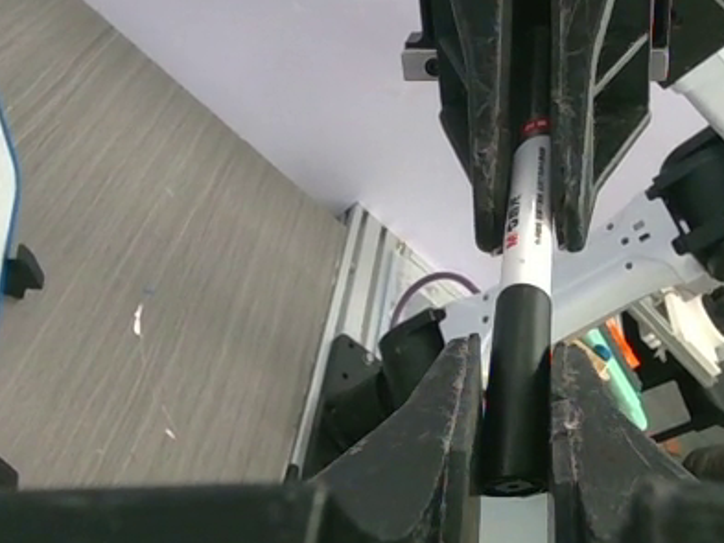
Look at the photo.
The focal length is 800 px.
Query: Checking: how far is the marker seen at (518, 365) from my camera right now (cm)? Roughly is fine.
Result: 13 cm.
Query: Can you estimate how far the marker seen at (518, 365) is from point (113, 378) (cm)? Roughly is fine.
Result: 49 cm.
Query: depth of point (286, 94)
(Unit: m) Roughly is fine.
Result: 0.85 m.
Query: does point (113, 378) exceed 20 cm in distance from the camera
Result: Yes.
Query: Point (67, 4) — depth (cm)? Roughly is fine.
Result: 76 cm.
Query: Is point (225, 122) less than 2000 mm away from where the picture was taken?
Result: Yes.
